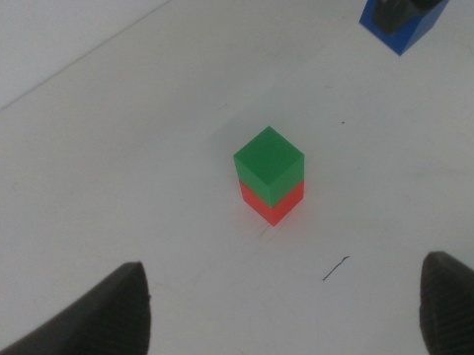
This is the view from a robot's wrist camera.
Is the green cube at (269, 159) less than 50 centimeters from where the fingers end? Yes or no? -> Yes.
